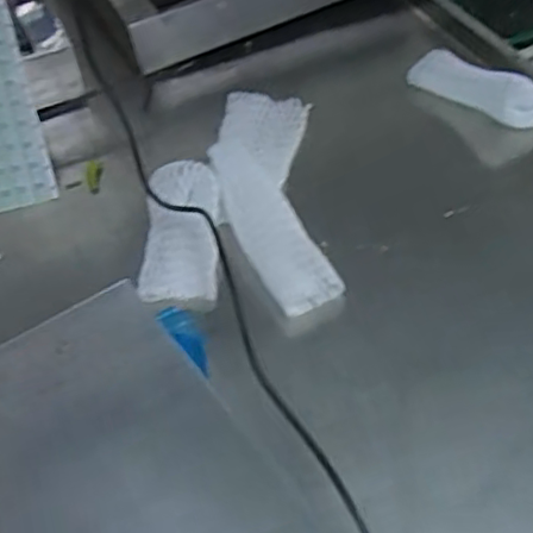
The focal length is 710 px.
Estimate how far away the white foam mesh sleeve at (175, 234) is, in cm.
81.1
